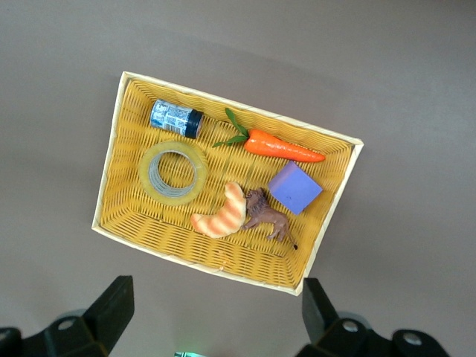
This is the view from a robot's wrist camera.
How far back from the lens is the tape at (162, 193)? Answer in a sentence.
The tape at (162, 193) lies at roughly 50.0 cm from the camera.
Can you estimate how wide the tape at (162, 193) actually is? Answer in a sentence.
The real width of the tape at (162, 193) is roughly 11.4 cm.
